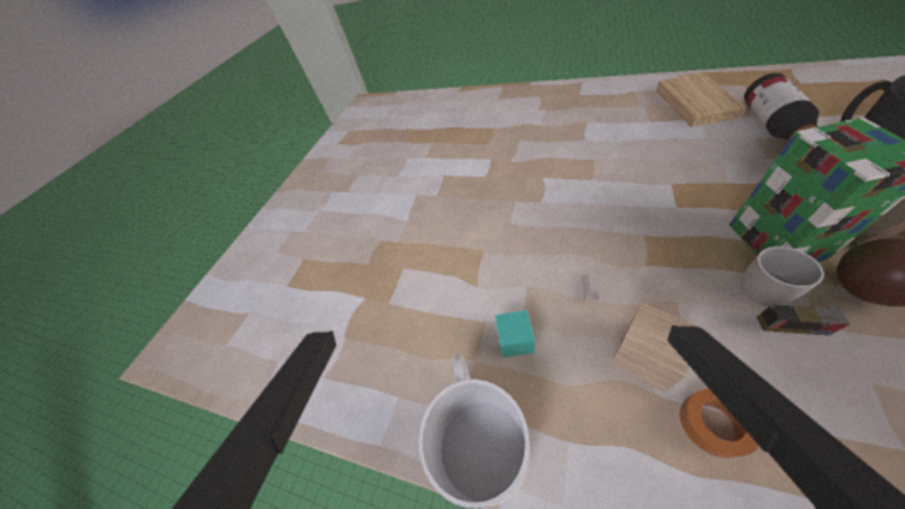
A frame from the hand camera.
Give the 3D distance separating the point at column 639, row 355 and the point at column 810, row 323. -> 0.173m
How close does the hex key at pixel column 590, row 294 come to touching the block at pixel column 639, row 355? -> 0.041m
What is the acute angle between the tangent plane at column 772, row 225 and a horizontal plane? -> 90°
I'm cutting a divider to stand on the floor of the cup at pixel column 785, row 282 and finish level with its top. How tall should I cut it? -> 0.038m
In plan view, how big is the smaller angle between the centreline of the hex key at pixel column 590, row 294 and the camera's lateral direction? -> 85°
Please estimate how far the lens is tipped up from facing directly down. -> 39°
